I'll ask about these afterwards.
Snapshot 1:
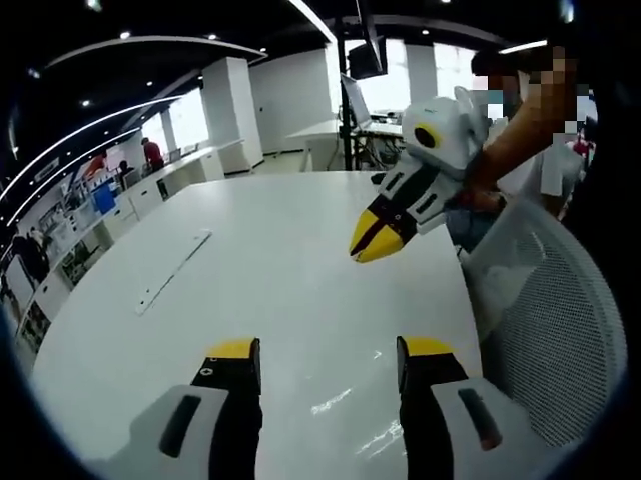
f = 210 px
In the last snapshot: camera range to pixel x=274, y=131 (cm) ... 460.7
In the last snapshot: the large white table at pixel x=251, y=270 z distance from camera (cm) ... 38.6
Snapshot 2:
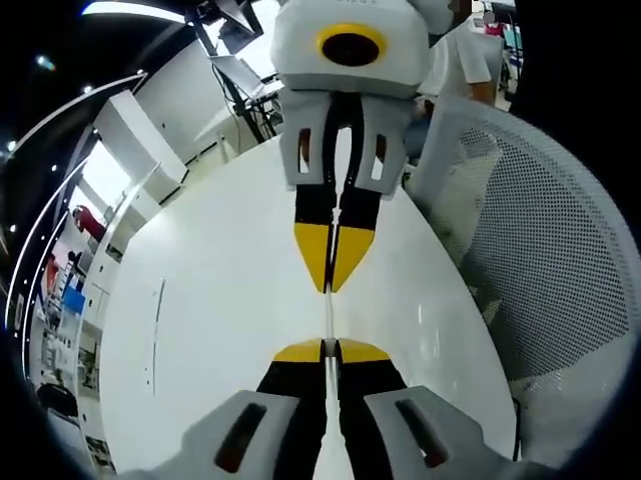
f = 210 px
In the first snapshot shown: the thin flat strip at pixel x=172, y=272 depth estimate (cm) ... 40.2
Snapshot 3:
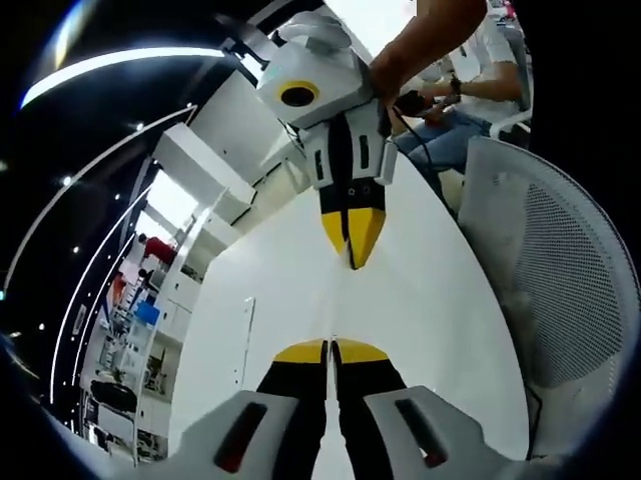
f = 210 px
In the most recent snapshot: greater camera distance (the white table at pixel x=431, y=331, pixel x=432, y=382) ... white table at pixel x=431, y=331
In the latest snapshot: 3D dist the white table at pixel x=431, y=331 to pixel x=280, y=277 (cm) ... 45.4
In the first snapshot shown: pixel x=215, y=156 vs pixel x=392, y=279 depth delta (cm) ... 257.2
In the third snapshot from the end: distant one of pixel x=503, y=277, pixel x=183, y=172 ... pixel x=183, y=172
